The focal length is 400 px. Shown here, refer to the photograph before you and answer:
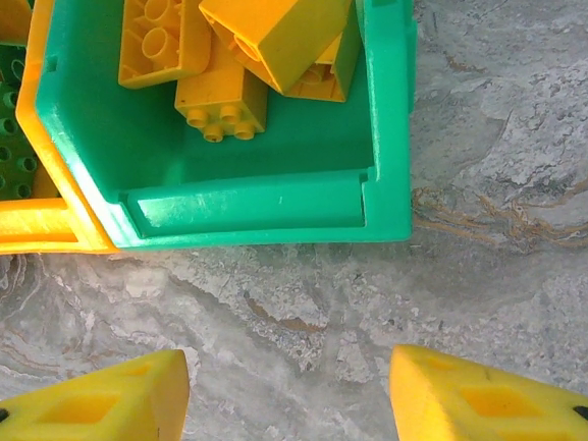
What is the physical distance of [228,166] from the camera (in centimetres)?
19.3

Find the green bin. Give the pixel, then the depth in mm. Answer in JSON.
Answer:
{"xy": [264, 211], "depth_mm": 141}

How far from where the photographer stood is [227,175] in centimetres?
19.2

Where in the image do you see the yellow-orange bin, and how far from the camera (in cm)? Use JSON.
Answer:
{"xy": [18, 227], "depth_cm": 17.4}

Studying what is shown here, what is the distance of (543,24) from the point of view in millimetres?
169

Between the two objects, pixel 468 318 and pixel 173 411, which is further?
pixel 468 318

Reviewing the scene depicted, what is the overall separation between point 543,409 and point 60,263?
228 mm

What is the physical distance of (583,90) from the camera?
159mm

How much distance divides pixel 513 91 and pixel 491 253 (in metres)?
0.069

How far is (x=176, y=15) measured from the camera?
157mm

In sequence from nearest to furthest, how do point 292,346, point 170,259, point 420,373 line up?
1. point 420,373
2. point 292,346
3. point 170,259

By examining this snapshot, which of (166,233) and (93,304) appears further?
(93,304)

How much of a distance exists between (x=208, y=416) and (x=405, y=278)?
0.104 metres

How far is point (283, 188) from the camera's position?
5.37 inches

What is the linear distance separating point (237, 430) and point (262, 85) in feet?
0.510

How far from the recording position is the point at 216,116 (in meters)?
0.174

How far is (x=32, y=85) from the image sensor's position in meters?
0.135

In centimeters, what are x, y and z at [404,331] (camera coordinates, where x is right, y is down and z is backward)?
(4.3, 4.4, -15.9)

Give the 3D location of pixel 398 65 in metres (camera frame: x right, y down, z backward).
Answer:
(0.027, -0.040, -0.104)
